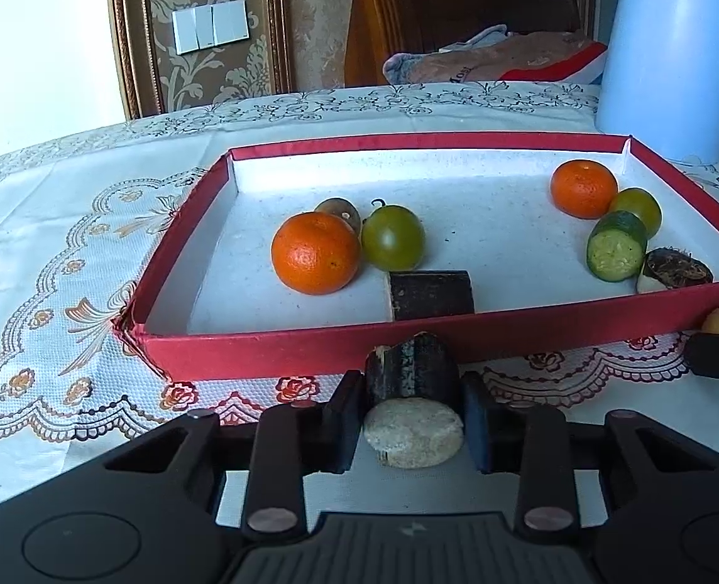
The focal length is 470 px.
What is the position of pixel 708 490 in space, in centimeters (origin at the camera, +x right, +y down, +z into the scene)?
(5.4, 3.3, 5.5)

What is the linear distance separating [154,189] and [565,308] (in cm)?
33.6

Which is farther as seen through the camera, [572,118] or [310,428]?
[572,118]

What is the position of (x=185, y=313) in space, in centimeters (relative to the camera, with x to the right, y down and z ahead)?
(-8.8, 1.1, 22.7)

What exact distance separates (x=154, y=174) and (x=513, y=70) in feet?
3.134

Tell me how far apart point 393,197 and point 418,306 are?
0.154 metres

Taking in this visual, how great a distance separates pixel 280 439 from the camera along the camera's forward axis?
0.290ft

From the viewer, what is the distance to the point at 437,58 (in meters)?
1.080

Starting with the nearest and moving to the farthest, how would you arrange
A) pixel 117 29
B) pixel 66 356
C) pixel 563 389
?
pixel 563 389 → pixel 66 356 → pixel 117 29

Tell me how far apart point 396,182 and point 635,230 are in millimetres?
174

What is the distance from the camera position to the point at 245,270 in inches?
10.24

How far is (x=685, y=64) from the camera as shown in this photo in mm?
326

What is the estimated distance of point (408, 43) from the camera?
3.769ft

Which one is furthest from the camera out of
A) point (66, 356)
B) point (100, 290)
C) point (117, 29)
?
point (117, 29)

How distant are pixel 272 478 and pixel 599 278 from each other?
0.691 feet

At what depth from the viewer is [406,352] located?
0.487ft

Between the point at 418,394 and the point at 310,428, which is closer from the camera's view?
the point at 310,428

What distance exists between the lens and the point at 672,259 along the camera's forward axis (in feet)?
0.654

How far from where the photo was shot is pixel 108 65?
2.337 feet

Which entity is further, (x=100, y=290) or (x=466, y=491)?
(x=100, y=290)

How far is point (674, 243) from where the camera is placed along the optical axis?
0.834 feet

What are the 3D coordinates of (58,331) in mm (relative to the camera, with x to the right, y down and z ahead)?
(-172, 24, 228)

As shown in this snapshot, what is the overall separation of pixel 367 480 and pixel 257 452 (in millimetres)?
84
